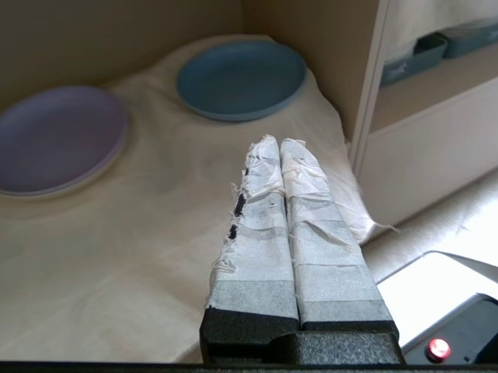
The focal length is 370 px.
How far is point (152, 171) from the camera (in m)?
0.448
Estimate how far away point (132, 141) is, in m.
0.474
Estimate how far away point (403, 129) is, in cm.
59.3
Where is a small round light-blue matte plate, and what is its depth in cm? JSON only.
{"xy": [241, 78], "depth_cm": 56.6}
